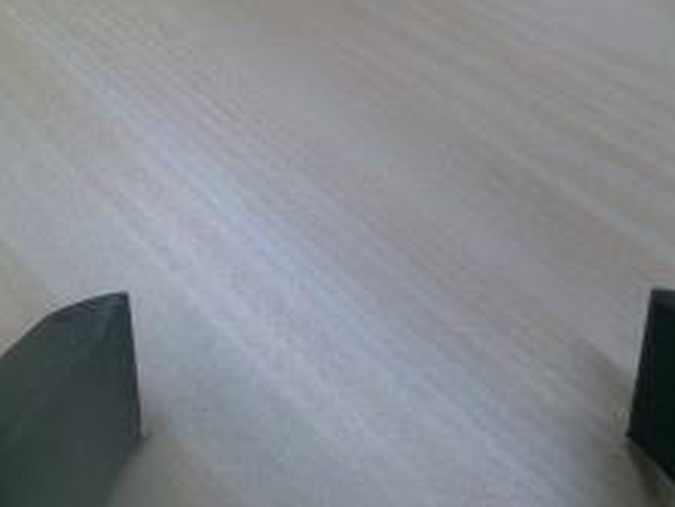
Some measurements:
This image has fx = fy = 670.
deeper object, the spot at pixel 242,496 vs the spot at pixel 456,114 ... spot at pixel 456,114
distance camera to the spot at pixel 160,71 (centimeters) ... 14.2
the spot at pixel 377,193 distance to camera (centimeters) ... 12.5
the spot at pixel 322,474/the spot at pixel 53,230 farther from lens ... spot at pixel 53,230
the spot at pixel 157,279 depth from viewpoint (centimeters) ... 11.5
